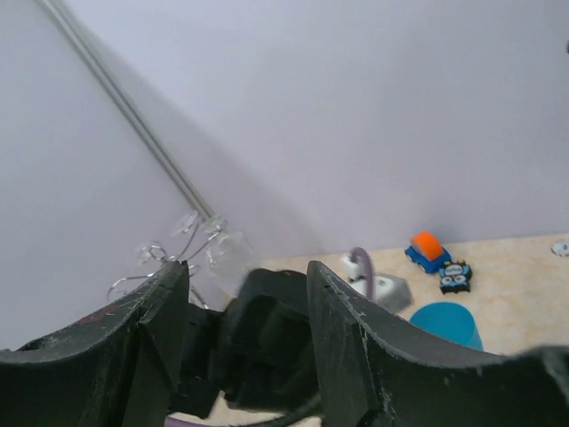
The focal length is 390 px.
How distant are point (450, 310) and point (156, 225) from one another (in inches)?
29.39

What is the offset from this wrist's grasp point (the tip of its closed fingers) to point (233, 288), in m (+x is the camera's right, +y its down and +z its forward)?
(-0.076, 0.111, 0.528)

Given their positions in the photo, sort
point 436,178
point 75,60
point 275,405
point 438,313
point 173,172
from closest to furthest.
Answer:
point 275,405, point 438,313, point 436,178, point 75,60, point 173,172

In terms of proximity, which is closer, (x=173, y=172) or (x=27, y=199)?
(x=27, y=199)

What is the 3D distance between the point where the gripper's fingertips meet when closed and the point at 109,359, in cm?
8.4

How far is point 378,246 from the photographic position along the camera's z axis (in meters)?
0.935

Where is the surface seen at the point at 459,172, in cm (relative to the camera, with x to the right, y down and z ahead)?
(32.0, -7.6, 73.2)

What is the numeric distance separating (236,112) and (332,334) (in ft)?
2.663

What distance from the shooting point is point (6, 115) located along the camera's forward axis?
75.3 cm

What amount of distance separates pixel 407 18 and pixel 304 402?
0.569 m

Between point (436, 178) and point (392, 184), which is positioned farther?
point (392, 184)

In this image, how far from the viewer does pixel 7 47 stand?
77.1 cm

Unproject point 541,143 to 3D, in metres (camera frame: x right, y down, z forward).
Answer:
(0.410, -0.112, 0.643)

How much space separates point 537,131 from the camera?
634mm

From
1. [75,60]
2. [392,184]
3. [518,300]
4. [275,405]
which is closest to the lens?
[275,405]

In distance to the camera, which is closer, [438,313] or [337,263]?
[438,313]

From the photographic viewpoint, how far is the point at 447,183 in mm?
758

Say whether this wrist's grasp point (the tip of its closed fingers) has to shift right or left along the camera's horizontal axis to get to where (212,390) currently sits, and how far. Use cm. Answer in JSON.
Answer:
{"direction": "left", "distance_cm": 3.7}

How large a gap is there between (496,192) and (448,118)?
16.9 cm

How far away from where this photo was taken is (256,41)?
73.2 centimetres

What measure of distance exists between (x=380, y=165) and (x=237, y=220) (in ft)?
1.512

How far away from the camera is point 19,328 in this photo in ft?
2.360

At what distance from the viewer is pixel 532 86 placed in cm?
59.7

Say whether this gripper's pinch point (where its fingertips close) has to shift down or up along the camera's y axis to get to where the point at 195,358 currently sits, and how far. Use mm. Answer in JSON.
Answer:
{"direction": "down", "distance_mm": 85}

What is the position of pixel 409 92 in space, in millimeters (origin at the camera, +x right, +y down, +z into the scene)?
(213, -208, 677)

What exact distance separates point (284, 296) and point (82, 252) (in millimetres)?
732

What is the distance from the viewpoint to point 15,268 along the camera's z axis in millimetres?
729
